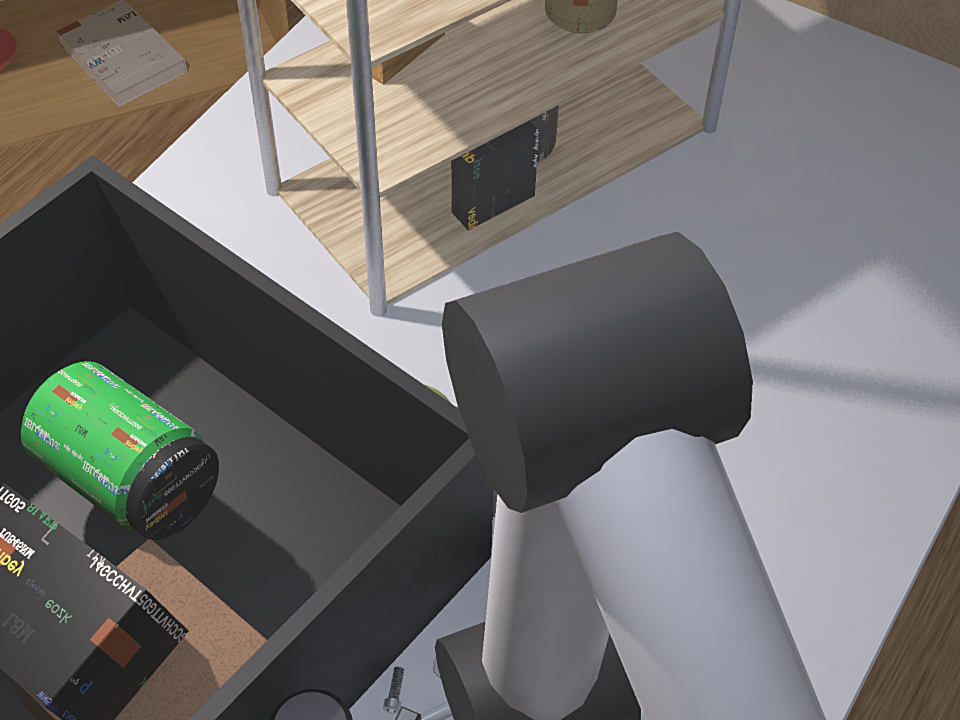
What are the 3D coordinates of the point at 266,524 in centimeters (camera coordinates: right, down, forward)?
(-16.4, 12.7, 114.4)

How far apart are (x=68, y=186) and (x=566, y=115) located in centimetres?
49.4

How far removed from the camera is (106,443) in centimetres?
103.3

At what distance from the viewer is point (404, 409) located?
103.7 centimetres

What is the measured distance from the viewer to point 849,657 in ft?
3.57

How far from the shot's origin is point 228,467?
117.4 cm

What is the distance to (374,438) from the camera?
110.4 cm

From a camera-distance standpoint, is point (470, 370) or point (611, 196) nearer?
point (470, 370)

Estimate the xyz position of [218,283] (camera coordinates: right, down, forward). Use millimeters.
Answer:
(-195, -57, 1111)

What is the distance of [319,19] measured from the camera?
3.534 feet

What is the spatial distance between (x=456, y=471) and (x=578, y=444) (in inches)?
17.45

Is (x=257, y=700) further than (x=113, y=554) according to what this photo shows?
No

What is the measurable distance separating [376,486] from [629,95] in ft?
1.62

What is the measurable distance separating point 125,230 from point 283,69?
0.20 meters

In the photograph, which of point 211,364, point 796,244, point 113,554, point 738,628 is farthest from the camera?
point 796,244

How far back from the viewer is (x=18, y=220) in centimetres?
110.3

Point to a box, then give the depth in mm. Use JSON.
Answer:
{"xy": [495, 176], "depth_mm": 1286}

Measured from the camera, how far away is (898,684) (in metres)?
1.79
